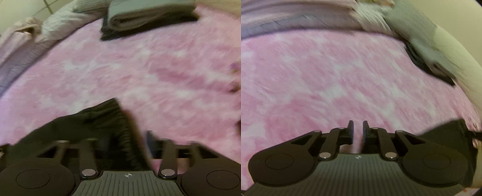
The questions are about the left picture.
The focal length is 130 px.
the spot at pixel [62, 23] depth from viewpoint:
55 cm.
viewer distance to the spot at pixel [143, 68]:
26 cm.
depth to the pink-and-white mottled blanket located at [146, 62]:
27 cm.
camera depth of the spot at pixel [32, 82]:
44 cm.
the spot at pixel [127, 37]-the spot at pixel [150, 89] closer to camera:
The spot at pixel [150, 89].
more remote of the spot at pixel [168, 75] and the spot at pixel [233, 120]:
The spot at pixel [168, 75].
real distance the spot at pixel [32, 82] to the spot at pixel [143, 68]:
43 cm.
